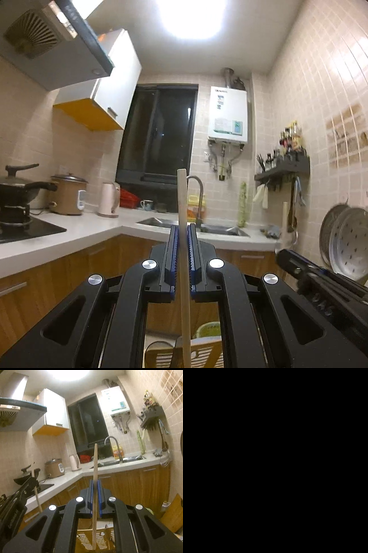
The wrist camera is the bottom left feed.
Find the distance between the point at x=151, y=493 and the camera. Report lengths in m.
about 0.758 meters
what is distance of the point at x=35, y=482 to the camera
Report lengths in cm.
about 12.7 centimeters
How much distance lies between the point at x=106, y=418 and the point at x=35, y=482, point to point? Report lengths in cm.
about 149.6 centimeters
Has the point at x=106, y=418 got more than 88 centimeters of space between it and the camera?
yes
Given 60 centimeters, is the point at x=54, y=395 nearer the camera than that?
no
